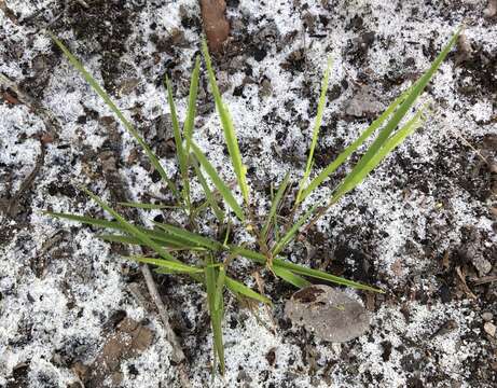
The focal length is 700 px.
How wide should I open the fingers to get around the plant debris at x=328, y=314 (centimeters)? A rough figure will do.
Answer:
3cm
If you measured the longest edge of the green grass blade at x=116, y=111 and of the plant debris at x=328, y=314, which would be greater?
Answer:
the green grass blade
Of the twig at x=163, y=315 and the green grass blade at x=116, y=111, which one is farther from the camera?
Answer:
the twig
